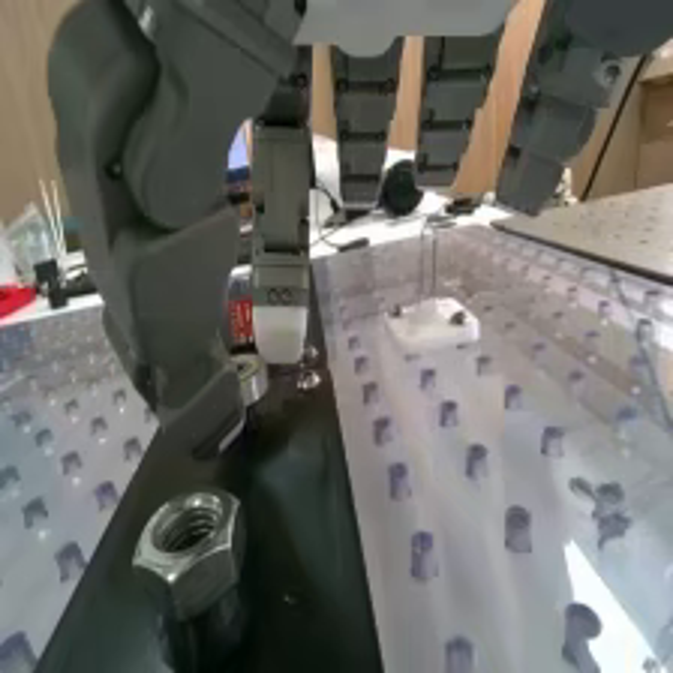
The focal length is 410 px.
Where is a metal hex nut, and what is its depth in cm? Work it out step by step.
Position in the image: (190, 551)
Opposite edges: (162, 506), (225, 590)
Span in the image = √((225 - 162)² + (590 - 506)²) = 105 px
Real span ≈ 2.0 cm
Distance from the camera = focal length · real span / span in the image = 410 · 2.0 / 105 = 7.8 cm
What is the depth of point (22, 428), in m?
0.197
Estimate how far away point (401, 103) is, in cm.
239.0
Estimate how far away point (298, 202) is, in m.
0.136
